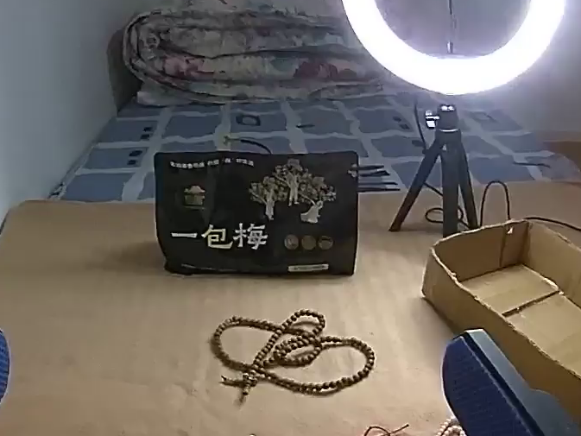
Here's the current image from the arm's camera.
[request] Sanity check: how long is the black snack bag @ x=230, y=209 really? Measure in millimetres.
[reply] about 235 mm
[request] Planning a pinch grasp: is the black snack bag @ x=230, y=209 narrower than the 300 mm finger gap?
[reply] yep
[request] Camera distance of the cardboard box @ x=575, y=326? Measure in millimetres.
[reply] about 468 mm
